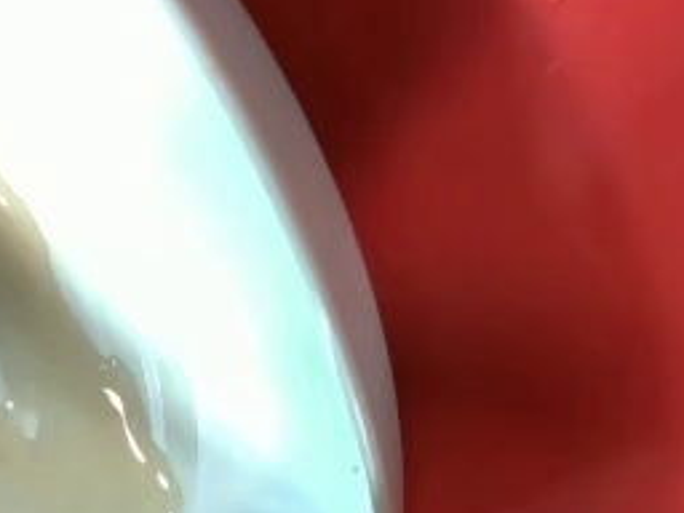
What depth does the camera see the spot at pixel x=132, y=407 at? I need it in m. 0.111
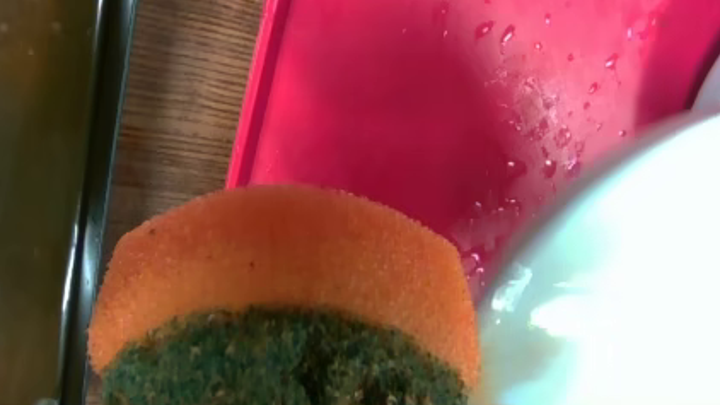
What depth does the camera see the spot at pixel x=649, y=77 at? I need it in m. 0.292
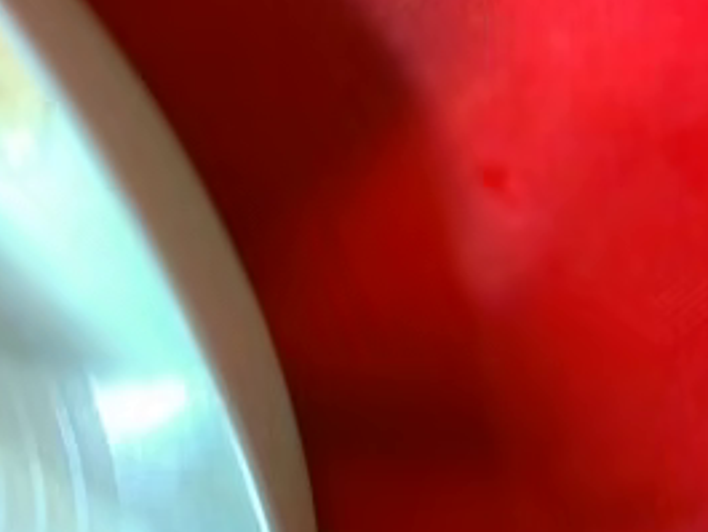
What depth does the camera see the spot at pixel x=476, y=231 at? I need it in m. 0.079
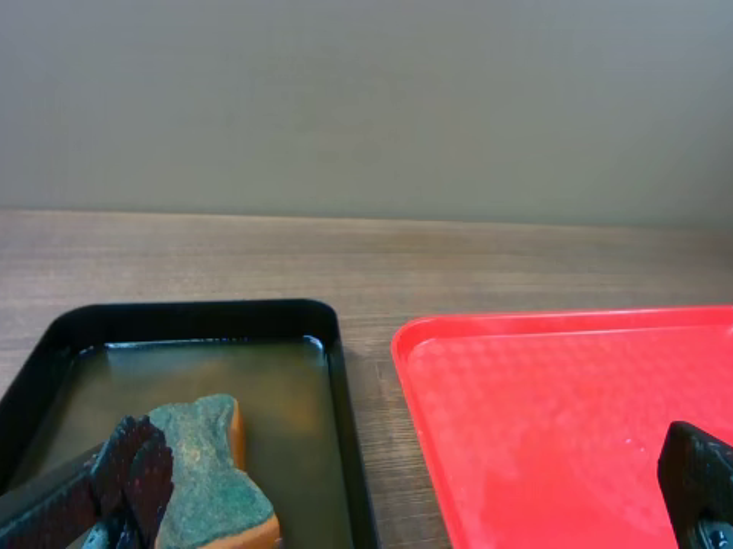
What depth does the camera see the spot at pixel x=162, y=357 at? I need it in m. 0.368
